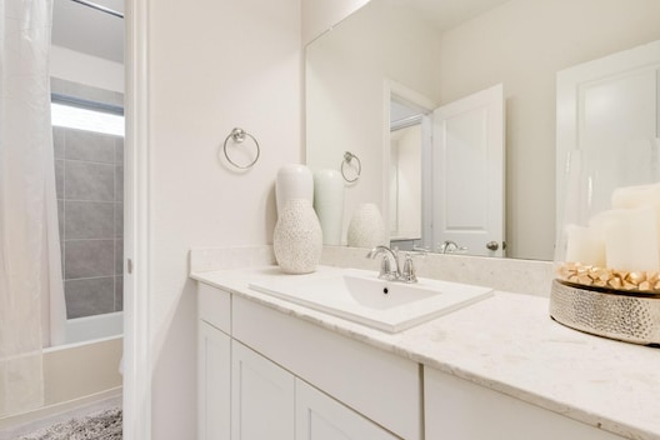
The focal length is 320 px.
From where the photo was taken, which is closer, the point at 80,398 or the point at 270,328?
the point at 270,328

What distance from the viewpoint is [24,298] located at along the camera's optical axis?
4.61ft

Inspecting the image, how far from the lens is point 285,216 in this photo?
1.33m

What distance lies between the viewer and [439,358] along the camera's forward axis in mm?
463

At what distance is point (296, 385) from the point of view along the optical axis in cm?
75

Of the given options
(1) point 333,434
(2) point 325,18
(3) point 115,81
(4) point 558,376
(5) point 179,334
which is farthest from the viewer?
(3) point 115,81

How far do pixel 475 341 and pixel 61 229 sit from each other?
2908 millimetres

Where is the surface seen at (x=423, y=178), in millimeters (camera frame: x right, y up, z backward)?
(354, 155, -1170)

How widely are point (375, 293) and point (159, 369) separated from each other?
0.87 metres

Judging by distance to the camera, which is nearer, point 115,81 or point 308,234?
point 308,234

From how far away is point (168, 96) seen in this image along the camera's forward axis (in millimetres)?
1281

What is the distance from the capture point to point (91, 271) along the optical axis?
8.35ft

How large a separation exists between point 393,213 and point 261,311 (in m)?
0.65

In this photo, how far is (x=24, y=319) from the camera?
1.41 m

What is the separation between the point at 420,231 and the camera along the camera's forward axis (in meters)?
1.16

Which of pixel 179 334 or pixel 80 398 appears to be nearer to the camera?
pixel 179 334

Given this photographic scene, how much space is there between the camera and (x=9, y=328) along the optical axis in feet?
4.55

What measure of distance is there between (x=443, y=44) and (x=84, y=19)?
223 centimetres

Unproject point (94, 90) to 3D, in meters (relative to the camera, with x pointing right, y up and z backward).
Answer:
(-1.73, 0.96, -2.52)

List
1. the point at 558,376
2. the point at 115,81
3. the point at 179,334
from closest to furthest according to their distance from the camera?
1. the point at 558,376
2. the point at 179,334
3. the point at 115,81

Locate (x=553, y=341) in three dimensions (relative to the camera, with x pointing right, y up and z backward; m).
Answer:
(0.38, -0.21, -0.51)

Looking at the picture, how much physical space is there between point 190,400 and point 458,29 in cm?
169

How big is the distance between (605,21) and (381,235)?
0.91 metres
